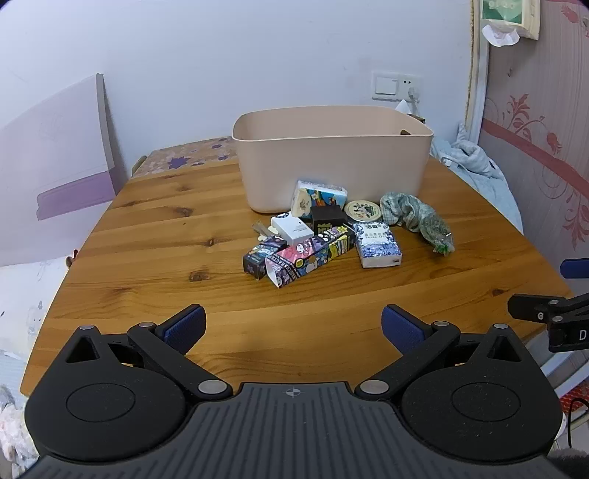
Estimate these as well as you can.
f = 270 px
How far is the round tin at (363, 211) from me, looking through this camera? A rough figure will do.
37 cm
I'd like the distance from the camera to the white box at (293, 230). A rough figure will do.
35 cm
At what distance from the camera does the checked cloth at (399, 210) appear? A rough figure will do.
34 cm
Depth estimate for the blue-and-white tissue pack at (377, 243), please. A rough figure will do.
31 cm
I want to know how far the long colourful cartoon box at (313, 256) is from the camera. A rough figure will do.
30 cm
